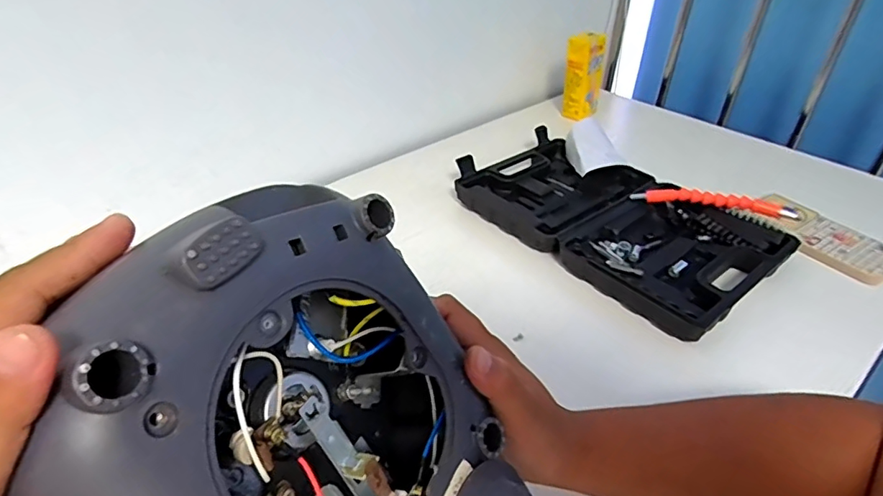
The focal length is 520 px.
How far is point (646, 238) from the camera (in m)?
0.59
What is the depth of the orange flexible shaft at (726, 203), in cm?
58.9
